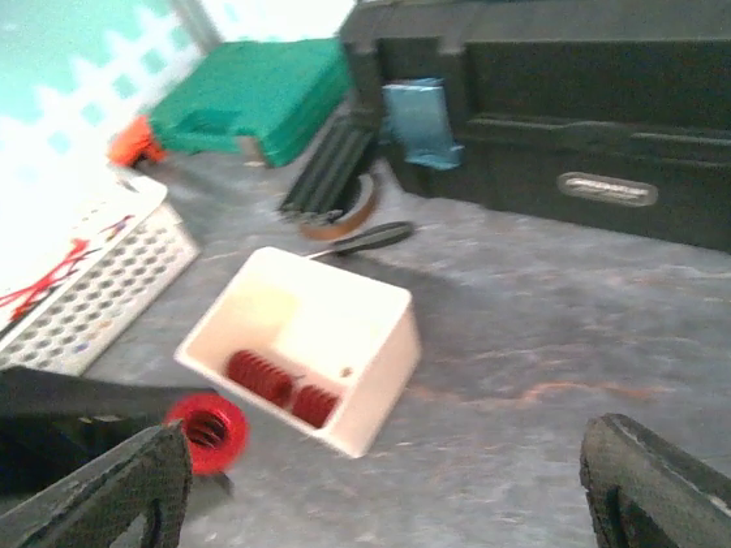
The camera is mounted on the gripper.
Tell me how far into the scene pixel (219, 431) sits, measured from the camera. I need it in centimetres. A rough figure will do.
19 cm
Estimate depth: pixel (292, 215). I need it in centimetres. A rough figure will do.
48 cm
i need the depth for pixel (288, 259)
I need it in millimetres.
389 mm
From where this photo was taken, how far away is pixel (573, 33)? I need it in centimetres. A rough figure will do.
26 cm
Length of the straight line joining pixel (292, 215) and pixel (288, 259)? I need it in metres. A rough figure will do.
0.10 m
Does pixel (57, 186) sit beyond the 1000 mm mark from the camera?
no
